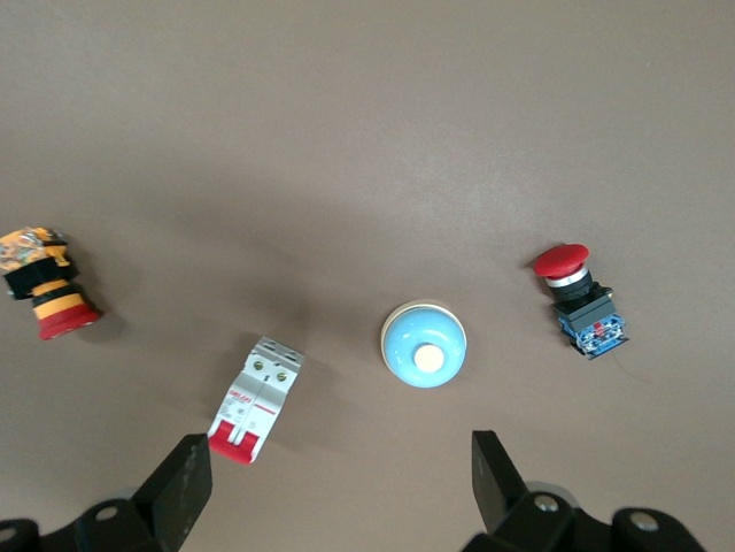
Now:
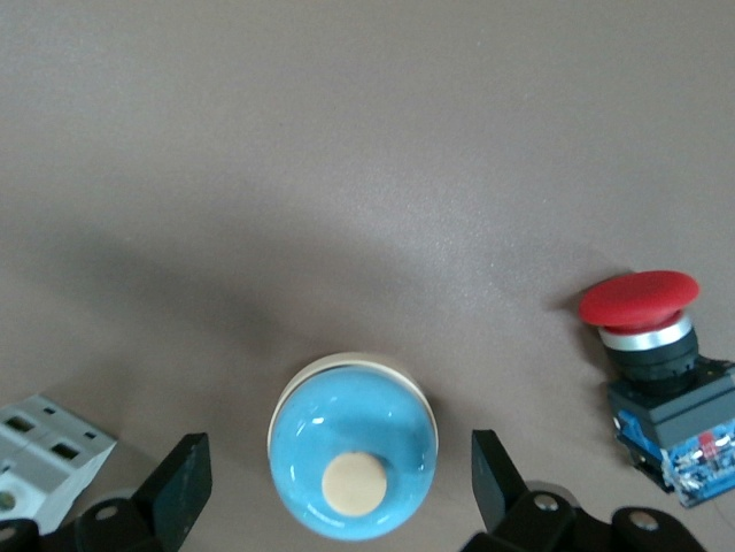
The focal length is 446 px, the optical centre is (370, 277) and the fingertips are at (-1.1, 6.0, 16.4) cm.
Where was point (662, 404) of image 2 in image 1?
[574, 311]
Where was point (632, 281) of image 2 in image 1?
[562, 250]
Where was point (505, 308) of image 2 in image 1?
[496, 269]
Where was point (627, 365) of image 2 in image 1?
[558, 294]
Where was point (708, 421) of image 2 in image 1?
[597, 317]
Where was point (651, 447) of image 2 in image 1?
[573, 333]
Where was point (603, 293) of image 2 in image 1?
[545, 260]
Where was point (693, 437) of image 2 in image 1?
[590, 325]
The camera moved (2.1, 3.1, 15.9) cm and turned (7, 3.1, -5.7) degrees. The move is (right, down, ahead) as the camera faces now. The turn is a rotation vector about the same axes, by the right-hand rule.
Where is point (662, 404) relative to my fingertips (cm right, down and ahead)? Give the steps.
Match in image 1: (574, 311)
Lens distortion: small
Without the rotation = (574, 311) rotated by (-7, -3.1, 5.7) degrees = (542, 384)
Parallax in x = 542 - 662 = -120 px
Pixels from centre = 542 - 370 = 172 px
Depth = (focal length * move right - pixels from centre * move ahead) / parallax = (446 * 2.1 - 172 * 15.9) / (-120) = (936.6 - 2734.8) / (-120) = -1798.2 / (-120) = 15.0 cm
Right of the camera ≈ 10.0 cm
Down from the camera ≈ 4.3 cm
Offset = (right, down, depth) - fingertips = (10.0, 4.3, 15.0) - (-1.1, 6.0, 16.4) = (11.1, -1.7, -1.4) cm
Between the fingers? no
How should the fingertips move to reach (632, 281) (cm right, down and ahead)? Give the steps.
Match in image 1: (562, 250)
Lens distortion: small
Without the rotation = (562, 250) rotated by (-7, -3.1, 5.7) degrees = (533, 322)
Parallax in x = 533 - 632 = -99 px
Pixels from centre = 533 - 370 = 163 px
Depth = (focal length * move right - pixels from centre * move ahead) / parallax = (446 * 2.1 - 163 * 15.9) / (-99) = (936.6 - 2591.7) / (-99) = -1655.1 / (-99) = 16.7 cm
Right of the camera = (x - centre x) * depth / focal length = (632 - 370) * 16.7 / 446 = 9.8 cm
Down from the camera = (y - centre y) * depth / focal length = (281 - 277) * 16.7 / 446 = 0.1 cm
Offset = (right, down, depth) - fingertips = (9.8, 0.1, 16.7) - (-1.1, 6.0, 16.4) = (10.9, -5.9, 0.3) cm
Between the fingers? no
